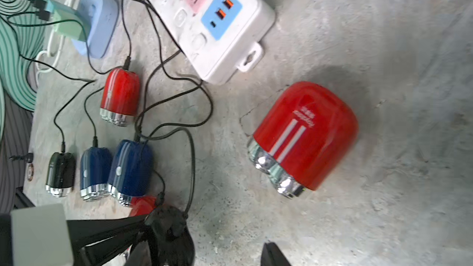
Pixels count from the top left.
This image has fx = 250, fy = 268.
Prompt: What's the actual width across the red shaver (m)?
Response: 0.066 m

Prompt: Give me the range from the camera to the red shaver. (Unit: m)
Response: 0.159 m

